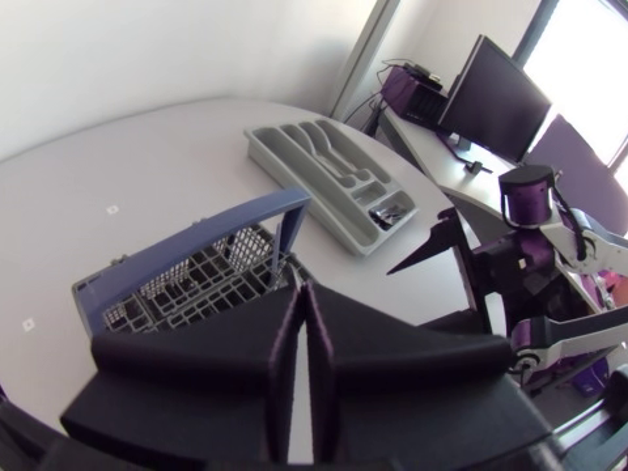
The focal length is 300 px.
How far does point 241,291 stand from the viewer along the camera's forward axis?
282 mm

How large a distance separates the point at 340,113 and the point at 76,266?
89.5 centimetres

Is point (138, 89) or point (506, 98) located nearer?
point (138, 89)

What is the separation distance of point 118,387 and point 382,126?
1.570 m

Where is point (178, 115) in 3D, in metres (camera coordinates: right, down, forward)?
(-0.333, -0.291, 0.633)

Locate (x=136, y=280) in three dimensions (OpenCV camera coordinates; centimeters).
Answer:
(-10.0, 2.7, 14.6)

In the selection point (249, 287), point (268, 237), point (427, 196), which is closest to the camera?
point (249, 287)

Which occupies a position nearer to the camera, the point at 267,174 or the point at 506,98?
the point at 267,174

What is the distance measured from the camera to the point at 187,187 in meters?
0.496

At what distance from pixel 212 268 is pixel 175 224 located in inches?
7.90

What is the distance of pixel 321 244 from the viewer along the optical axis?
1.748ft

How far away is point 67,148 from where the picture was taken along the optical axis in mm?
425

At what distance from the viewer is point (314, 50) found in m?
0.975

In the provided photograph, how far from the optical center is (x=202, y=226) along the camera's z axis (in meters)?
0.184

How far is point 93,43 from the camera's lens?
36.7 centimetres

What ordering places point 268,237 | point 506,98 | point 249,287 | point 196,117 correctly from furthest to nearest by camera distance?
1. point 506,98
2. point 196,117
3. point 268,237
4. point 249,287

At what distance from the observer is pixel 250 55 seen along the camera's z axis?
2.484 feet

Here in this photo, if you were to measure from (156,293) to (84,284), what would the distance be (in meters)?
0.071

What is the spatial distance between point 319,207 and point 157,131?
0.401m

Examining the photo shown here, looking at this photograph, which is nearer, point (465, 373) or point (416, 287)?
point (465, 373)

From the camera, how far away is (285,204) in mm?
238

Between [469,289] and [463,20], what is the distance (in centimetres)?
216.3

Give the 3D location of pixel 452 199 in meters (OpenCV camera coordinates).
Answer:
(0.583, -0.143, 1.150)
